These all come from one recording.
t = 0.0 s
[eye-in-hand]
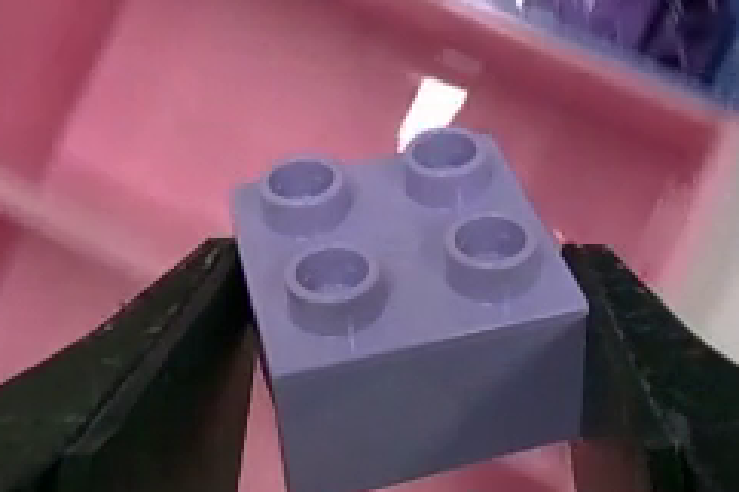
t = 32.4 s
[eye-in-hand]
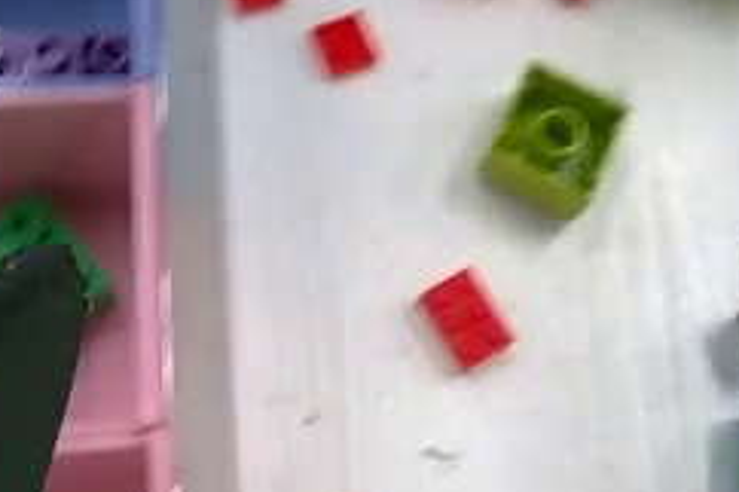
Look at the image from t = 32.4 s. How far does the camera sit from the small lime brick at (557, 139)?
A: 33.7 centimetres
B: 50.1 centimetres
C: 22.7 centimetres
A
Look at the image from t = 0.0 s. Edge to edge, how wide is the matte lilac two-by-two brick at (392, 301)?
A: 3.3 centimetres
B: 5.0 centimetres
A
